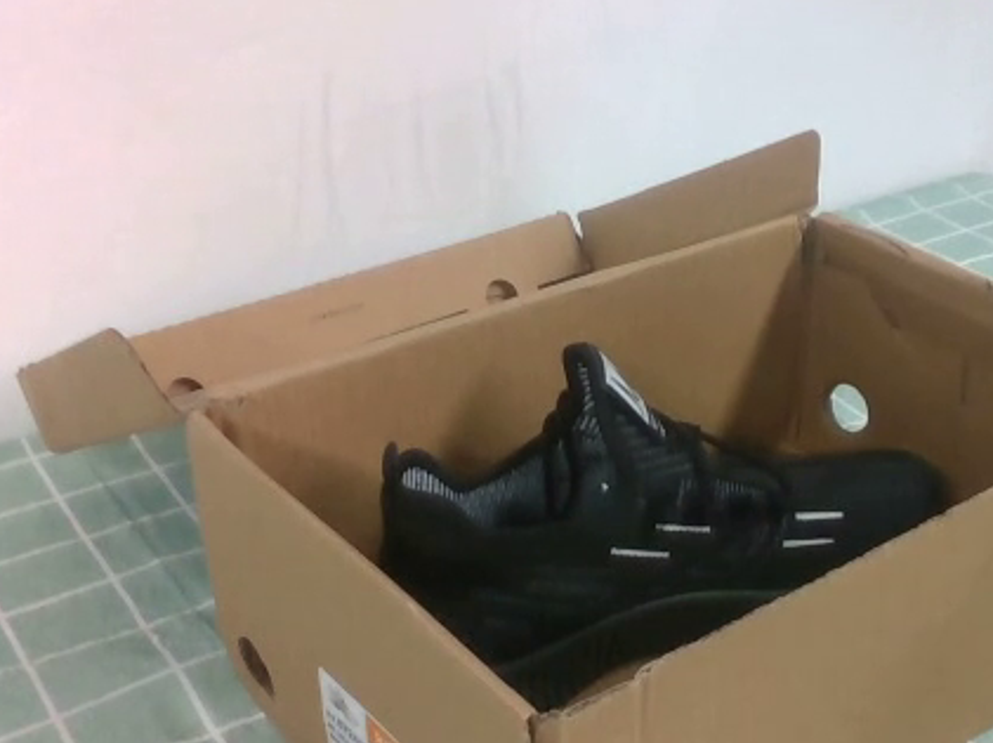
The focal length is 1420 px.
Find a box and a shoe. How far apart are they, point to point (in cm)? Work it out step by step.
Box: at (814, 680), depth ~ 44.7 cm
Shoe: at (626, 524), depth ~ 53.6 cm
Difference in the image plane ~ 7.4 cm
Depth difference = 53.6 - 44.7 = 8.9 cm
Straight-line distance = sqrt(difference in the image plane**2 + depth difference**2) = sqrt(7.4**2 + 8.9**2) = 11.6 cm
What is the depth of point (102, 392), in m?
0.57
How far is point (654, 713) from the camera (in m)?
0.40
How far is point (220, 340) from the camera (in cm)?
73.0
